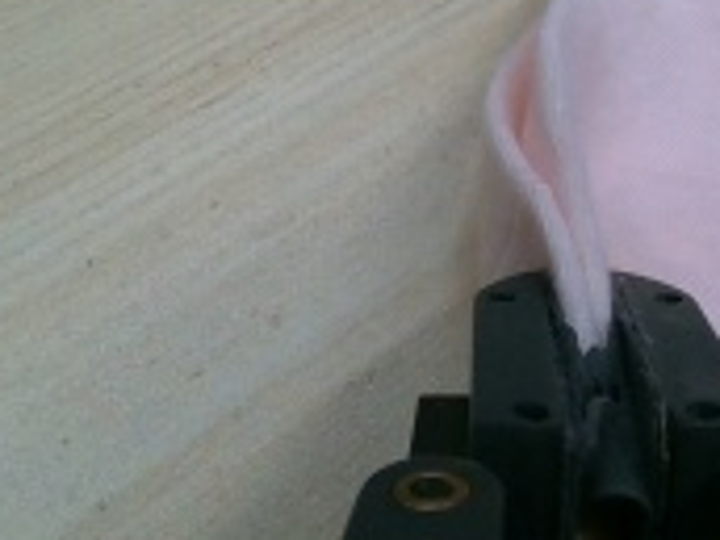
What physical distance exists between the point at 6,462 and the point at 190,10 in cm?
7.1

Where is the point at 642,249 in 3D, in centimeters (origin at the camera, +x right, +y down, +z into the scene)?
(3.6, -0.3, 11.2)

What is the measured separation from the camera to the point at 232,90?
0.137 m

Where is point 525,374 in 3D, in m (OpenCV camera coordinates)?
(0.014, 0.009, 0.077)

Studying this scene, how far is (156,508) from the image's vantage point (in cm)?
11.0

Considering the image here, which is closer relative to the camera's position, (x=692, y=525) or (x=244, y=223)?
(x=692, y=525)

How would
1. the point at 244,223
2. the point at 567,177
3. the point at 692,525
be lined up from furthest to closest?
the point at 244,223
the point at 567,177
the point at 692,525

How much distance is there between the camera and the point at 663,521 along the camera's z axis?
6.9 cm

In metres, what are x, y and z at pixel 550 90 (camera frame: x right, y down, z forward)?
(0.025, -0.023, 0.116)

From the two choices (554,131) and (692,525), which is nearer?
(692,525)

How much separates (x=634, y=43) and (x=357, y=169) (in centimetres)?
4.4

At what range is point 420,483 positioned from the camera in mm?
67

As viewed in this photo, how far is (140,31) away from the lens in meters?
0.141

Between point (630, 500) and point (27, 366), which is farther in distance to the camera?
point (27, 366)

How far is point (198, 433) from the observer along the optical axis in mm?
114

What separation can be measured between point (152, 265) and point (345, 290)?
25 millimetres

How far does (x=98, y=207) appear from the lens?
127 mm

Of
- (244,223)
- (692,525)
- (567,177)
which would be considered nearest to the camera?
(692,525)

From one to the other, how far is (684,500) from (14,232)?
9.3cm

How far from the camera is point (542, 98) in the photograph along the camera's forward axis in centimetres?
11.6

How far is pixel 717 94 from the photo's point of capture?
0.417ft

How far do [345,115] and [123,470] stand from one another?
0.192ft
